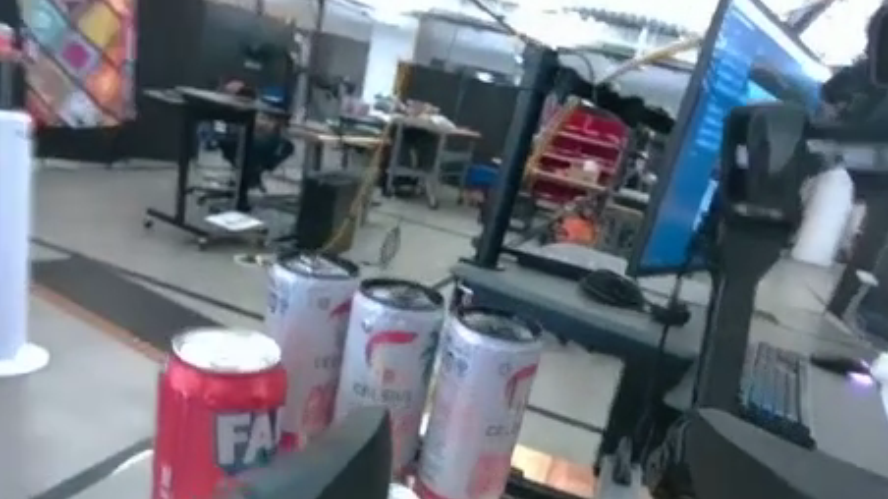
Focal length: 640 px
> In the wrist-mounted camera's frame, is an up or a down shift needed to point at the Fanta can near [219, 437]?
down
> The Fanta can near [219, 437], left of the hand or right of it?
left
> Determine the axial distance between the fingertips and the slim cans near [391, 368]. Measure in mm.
250
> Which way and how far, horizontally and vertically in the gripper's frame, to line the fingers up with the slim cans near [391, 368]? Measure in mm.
left by 66 and down by 98
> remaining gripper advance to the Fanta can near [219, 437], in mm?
182
